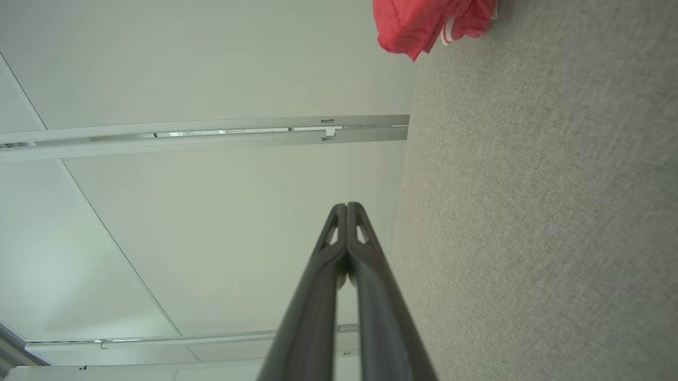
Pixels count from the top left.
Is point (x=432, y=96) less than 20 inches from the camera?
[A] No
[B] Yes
[B] Yes
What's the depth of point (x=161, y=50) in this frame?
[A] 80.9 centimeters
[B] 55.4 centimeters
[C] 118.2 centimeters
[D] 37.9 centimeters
[B] 55.4 centimeters
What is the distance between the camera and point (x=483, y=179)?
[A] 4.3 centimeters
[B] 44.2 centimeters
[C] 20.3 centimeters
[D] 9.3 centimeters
[C] 20.3 centimeters
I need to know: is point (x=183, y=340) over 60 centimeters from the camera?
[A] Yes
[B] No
[A] Yes
